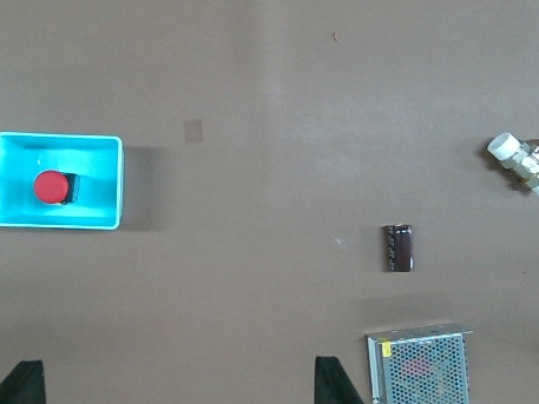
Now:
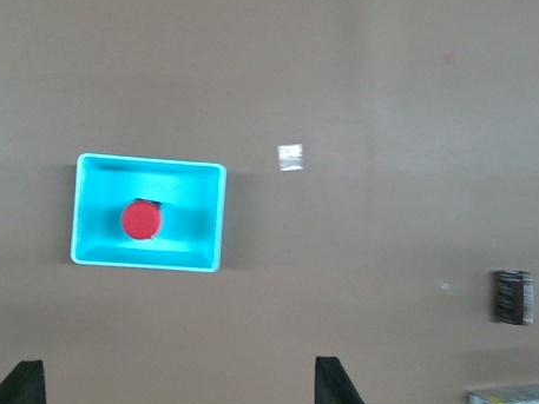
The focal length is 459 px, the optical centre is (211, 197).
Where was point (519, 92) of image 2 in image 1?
[400, 64]
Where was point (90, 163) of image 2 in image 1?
[7, 140]
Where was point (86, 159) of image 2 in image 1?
[3, 137]
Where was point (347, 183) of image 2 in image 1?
[245, 151]
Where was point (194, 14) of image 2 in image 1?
[102, 9]
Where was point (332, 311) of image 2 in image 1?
[236, 266]
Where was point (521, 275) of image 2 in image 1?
[407, 227]
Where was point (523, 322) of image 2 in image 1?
[409, 269]
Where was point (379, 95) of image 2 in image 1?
[271, 73]
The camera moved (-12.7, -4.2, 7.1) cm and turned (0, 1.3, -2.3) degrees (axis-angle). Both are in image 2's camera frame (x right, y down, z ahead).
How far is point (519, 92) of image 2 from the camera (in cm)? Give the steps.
In image 1: (400, 64)
Lens distortion: small
Corrected for the turn = (400, 64) rotated by (0, -1.3, 2.3) degrees = (393, 73)
Parallax in x = 393 − 519 = -126 px
Pixels from centre = 393 − 211 = 182 px
Depth = (focal length × move right − pixels from centre × move ahead) / parallax = (459 × (-12.7) − 182 × 7.1) / (-126) = (-5829.3 − 1292.2) / (-126) = -7121.5 / (-126) = 56.5 cm
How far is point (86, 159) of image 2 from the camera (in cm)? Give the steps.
In image 1: (3, 137)
Lens distortion: small
Corrected for the turn = (3, 137) rotated by (0, -1.3, 2.3) degrees = (-7, 128)
Parallax in x = -7 − 86 = -93 px
Pixels from centre = -7 − 211 = -218 px
Depth = (focal length × move right − pixels from centre × move ahead) / parallax = (459 × (-12.7) − (-218) × 7.1) / (-93) = (-5829.3 − (-1547.8)) / (-93) = -4281.5 / (-93) = 46.0 cm
